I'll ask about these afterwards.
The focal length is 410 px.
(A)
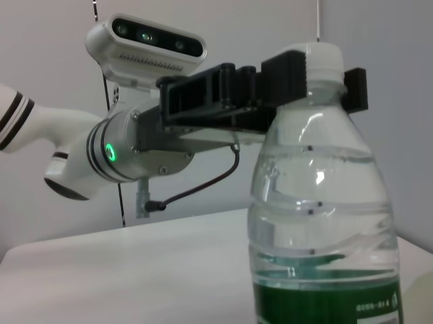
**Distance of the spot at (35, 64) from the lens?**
The depth is 67.5 centimeters.

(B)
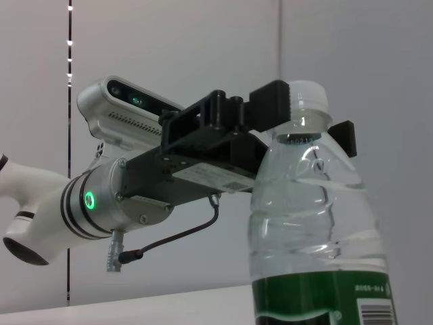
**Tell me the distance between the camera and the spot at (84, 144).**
The spot at (84, 144) sits about 72.9 centimeters away.

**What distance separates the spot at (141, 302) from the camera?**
It's 73.0 centimeters away.

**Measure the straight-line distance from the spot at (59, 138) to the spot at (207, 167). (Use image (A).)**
The distance is about 41.6 centimeters.

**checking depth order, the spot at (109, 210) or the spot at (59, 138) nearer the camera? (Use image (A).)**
The spot at (59, 138), by the look of it.

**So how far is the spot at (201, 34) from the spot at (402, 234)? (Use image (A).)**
I'd say 48.0 centimeters.

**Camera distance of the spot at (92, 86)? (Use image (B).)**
I'd say 30.2 centimeters.

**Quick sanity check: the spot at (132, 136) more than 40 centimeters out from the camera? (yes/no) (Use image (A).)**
No.

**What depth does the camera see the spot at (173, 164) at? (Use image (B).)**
Estimated at 19.3 centimeters.

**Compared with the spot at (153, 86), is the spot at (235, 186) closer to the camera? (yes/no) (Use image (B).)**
Yes.

